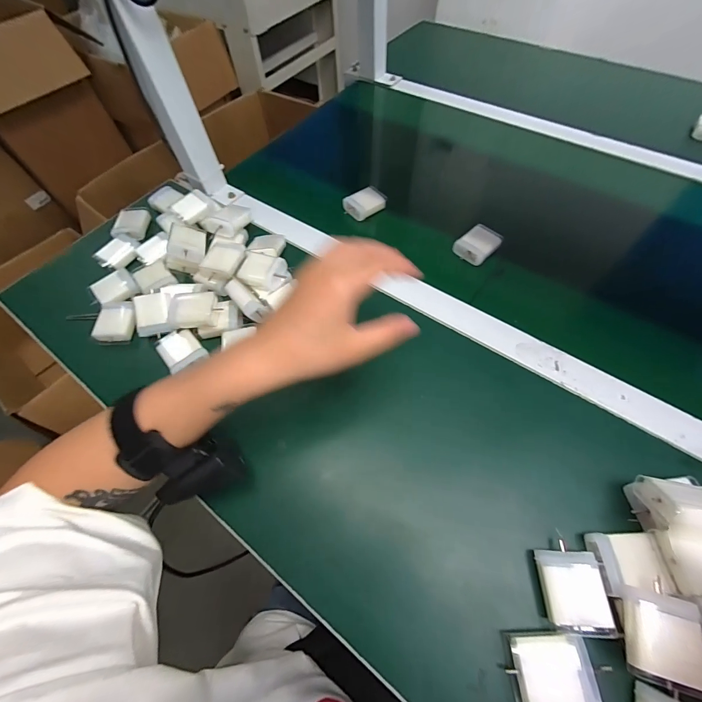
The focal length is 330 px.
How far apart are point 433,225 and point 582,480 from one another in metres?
1.732

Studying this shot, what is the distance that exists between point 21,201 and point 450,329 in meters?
2.022

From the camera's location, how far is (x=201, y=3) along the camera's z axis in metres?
1.353

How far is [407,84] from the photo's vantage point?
673mm

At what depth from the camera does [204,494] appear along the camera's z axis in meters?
0.307

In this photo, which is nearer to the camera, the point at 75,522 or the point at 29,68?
the point at 75,522

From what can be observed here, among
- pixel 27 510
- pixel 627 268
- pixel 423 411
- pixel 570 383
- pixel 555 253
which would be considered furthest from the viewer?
pixel 555 253

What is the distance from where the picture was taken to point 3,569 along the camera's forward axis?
180 millimetres

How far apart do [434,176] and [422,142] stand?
16.6 cm

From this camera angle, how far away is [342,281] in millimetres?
234

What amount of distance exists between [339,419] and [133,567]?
0.232 meters

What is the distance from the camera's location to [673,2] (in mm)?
1096

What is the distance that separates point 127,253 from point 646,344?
4.494 feet

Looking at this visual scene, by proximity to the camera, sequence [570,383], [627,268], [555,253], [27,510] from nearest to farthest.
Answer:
[27,510] < [570,383] < [627,268] < [555,253]

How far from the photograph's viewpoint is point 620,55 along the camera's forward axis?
4.093 ft

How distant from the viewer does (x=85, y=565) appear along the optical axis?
0.197 metres

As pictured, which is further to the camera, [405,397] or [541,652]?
[405,397]

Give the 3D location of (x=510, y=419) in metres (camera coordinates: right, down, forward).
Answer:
(0.175, 0.075, 0.365)

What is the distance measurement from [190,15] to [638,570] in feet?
6.992

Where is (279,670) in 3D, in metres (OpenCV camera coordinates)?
(-0.056, 0.251, 0.261)

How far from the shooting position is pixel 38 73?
119.2 cm

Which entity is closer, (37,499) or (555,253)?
(37,499)

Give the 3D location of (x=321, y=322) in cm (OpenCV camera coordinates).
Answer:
(-2.0, -2.0, 23.3)
